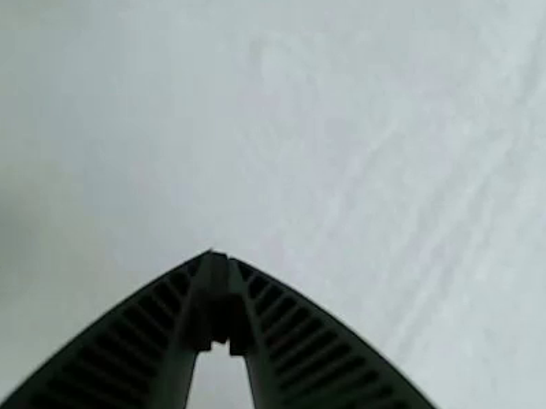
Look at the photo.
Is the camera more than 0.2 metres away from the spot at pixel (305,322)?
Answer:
no
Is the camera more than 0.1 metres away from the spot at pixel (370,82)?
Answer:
yes
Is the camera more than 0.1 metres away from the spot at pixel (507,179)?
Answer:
yes
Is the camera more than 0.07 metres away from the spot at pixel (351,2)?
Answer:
yes
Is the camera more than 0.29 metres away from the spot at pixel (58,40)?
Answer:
no
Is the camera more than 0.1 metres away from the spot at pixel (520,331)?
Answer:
yes
